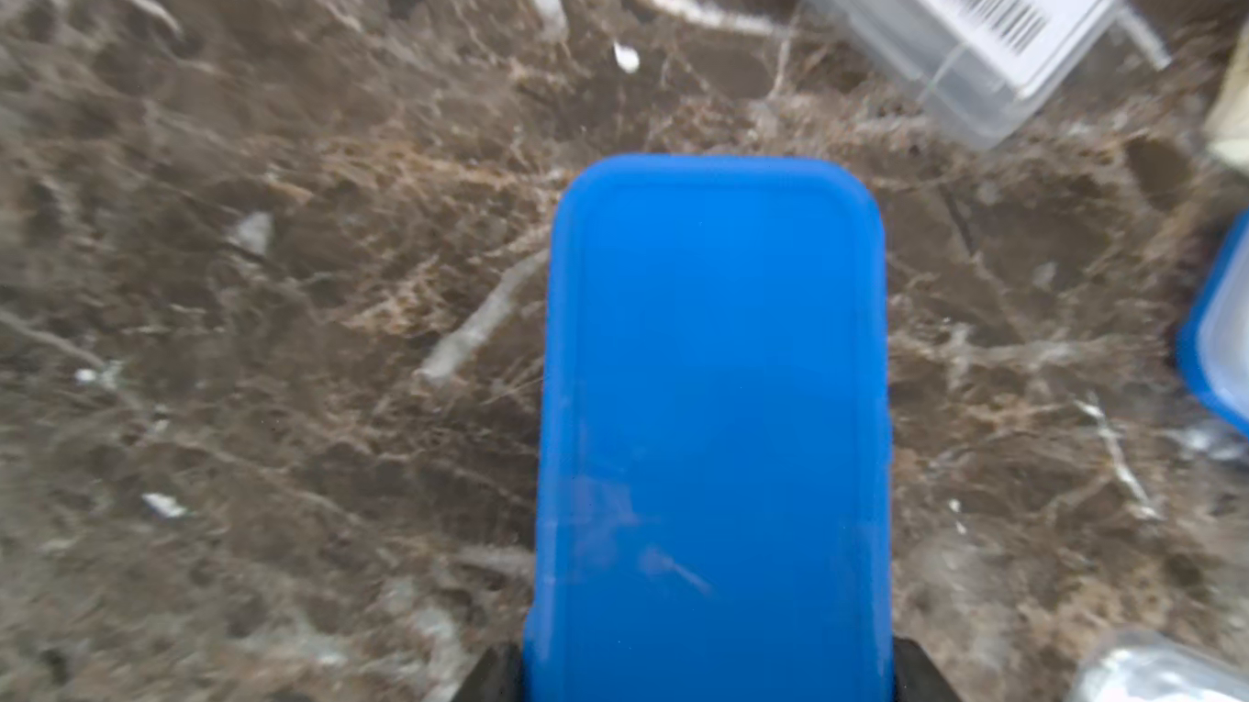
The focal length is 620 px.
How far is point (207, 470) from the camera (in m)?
0.11
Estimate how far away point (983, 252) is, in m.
0.13
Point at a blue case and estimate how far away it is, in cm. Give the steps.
Position in the image: (708, 651)
Edge pixels: (538, 521), (887, 516)
Size in the image = sqrt((887 - 538)^2 + (521 - 516)^2) = 349 px
Actual size: about 4.6 cm
Distance from the camera = focal length * actual size / size in the image = 620 * 4.6 / 349 = 8.2 cm
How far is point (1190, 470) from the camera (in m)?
0.13
